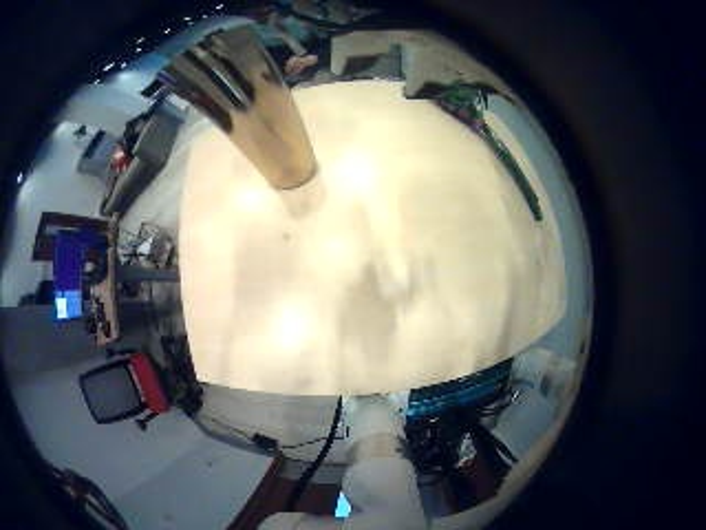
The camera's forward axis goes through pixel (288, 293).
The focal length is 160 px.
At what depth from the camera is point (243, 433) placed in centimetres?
124.7

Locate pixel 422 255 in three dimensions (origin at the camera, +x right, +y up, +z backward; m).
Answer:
(0.209, 0.062, -0.215)

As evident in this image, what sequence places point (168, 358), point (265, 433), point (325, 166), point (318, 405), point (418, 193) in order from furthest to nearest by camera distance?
1. point (168, 358)
2. point (265, 433)
3. point (318, 405)
4. point (325, 166)
5. point (418, 193)

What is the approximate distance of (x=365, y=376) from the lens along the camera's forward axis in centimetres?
24.6

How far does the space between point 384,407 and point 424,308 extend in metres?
0.186

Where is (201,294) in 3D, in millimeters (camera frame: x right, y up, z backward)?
(-205, -2, -351)

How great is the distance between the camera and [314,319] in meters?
0.273

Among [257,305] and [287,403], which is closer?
[257,305]

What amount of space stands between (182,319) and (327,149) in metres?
1.636

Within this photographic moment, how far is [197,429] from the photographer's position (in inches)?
52.17

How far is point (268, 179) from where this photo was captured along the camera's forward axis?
10.04 inches

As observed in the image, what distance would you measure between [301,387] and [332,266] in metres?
0.226

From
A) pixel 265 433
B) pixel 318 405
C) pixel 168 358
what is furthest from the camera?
pixel 168 358

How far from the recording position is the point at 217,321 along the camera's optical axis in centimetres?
33.7

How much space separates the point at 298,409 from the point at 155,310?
5.741 feet

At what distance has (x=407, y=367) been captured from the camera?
0.223 metres

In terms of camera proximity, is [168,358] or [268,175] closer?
[268,175]

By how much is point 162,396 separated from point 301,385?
1222 millimetres

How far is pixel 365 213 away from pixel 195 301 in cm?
39.9

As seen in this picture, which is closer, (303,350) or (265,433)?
(303,350)

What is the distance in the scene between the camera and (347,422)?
25.6 centimetres

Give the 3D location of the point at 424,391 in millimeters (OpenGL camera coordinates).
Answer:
(276, -204, -247)

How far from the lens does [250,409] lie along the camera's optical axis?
1212mm
